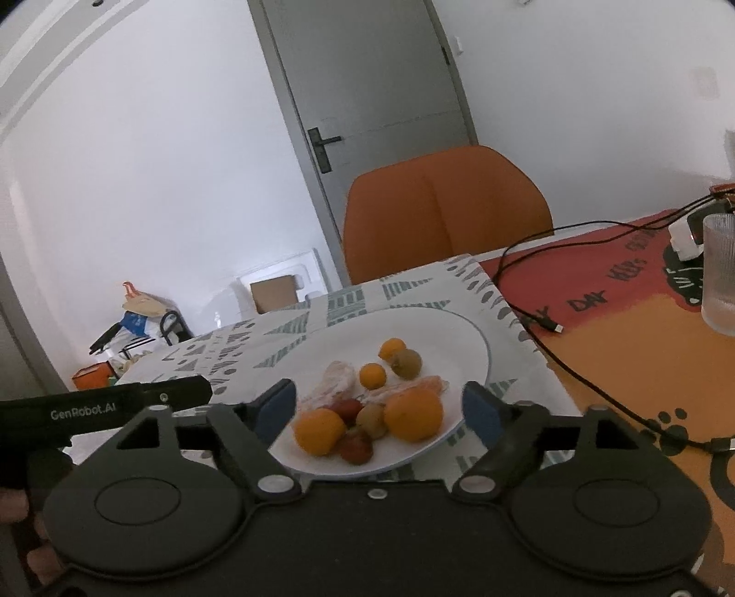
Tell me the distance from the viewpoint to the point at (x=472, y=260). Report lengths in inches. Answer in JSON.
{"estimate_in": 18.7}
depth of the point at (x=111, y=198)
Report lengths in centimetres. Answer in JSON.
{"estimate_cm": 147.1}
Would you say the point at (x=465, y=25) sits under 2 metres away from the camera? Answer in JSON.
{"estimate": true}
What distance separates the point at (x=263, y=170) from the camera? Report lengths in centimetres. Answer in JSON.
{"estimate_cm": 152.3}
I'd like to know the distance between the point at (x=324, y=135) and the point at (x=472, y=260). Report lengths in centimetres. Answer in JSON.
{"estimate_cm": 129.8}
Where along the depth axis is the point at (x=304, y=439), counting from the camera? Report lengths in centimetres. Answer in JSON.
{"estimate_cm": 23.2}
